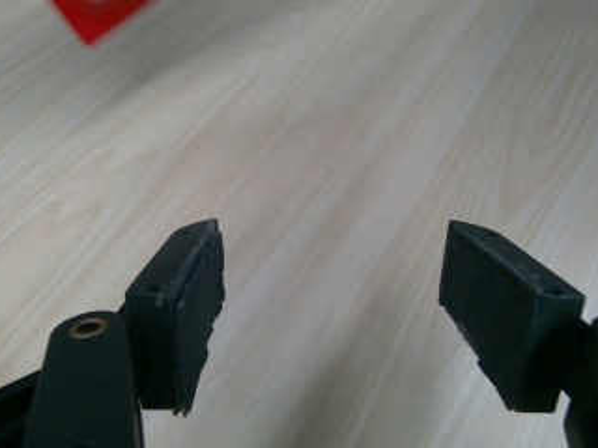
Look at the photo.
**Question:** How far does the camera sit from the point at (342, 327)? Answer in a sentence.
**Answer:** The camera sees the point at (342, 327) at a depth of 16.2 cm.

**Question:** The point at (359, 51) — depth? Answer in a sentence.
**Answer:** The camera is separated from the point at (359, 51) by 24.3 cm.

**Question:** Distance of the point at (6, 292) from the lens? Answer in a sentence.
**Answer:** Along the camera's viewing axis, the point at (6, 292) is 18.0 cm out.

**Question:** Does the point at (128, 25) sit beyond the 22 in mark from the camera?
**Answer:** no

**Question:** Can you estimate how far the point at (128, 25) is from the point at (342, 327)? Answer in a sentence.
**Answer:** The direct distance between the point at (342, 327) and the point at (128, 25) works out to 24.8 cm.

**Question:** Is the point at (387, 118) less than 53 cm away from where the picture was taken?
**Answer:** yes

